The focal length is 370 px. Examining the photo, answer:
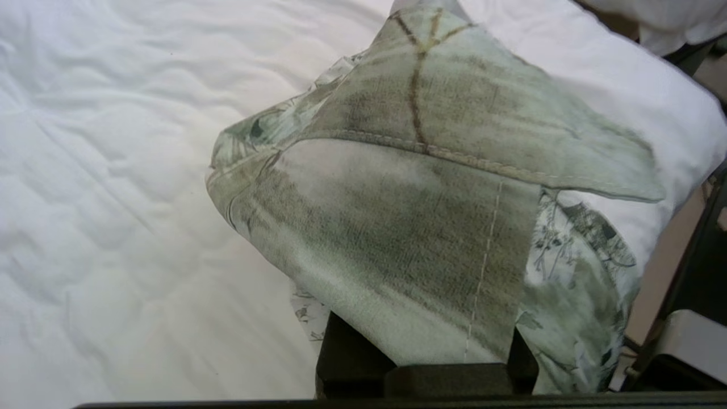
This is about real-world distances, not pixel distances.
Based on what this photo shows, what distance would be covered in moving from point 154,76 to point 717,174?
2.152 ft

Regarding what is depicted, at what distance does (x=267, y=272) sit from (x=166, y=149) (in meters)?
0.157

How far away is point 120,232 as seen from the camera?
0.328m

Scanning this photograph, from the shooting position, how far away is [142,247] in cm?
32.6

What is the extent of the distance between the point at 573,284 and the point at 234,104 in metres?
0.374

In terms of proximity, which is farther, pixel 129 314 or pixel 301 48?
pixel 301 48

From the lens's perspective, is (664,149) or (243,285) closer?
(243,285)

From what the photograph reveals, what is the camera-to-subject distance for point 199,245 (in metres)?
0.330

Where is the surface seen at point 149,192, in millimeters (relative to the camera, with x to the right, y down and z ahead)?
(-199, -14, 341)

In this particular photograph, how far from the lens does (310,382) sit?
11.73 inches

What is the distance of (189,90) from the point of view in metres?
0.381

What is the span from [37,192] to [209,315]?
202 mm

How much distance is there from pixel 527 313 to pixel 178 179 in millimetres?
343

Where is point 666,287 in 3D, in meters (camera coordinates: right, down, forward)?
(0.340, 0.089, 0.408)

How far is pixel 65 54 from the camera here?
0.387 metres

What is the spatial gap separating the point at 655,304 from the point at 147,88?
593 mm

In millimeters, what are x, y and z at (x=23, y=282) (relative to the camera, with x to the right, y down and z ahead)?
(-291, 64, 312)

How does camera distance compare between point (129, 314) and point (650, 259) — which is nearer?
point (129, 314)

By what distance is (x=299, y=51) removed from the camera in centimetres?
40.8

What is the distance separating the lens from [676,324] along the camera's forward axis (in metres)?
0.349

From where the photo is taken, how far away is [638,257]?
38.2cm
